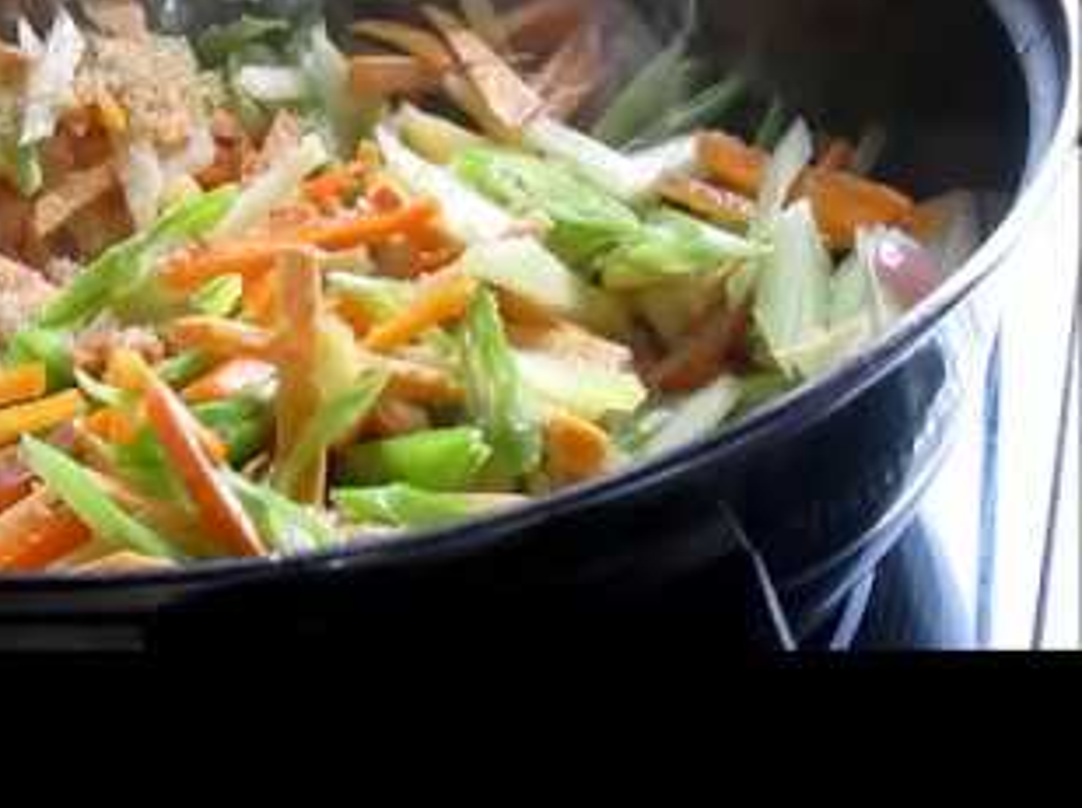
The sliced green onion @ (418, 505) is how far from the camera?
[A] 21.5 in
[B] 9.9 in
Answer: A
